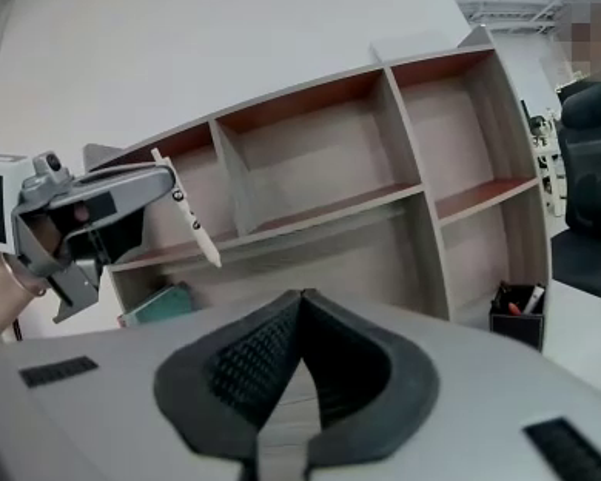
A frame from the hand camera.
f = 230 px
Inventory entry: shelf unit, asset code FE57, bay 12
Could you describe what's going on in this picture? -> A hand-held gripper device holds up a white pen-like object in front of a mostly empty shelf, with another gripper's dark fingers in the foreground.
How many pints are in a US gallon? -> Eight pints.
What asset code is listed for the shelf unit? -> The shelf unit's asset code is FE57.
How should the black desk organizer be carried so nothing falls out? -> Keep it upright and level.
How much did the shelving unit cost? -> Can't tell from the photo.
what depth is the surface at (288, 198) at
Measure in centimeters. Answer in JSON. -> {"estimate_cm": 48.2}
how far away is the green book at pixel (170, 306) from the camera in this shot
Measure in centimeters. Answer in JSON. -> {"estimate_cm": 47.9}
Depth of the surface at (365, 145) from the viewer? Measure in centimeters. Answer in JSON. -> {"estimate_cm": 44.7}
